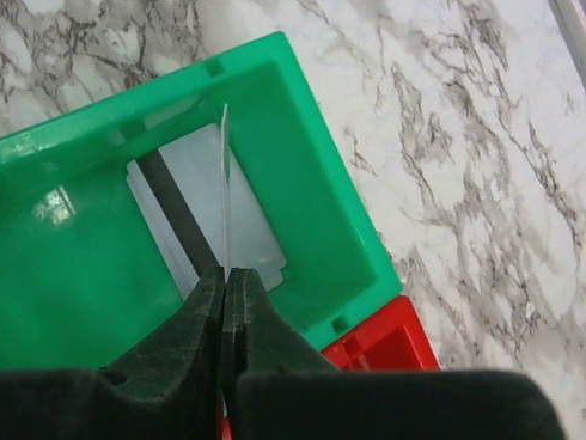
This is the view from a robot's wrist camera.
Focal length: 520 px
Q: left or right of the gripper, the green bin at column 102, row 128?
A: My answer: left.
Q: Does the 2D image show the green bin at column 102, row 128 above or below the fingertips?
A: In the 2D image, the green bin at column 102, row 128 is above the fingertips.
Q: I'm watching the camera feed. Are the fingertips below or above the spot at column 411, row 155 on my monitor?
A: In the picture, the fingertips are below the spot at column 411, row 155.
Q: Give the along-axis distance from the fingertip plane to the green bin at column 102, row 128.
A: Approximately 5.4 cm.
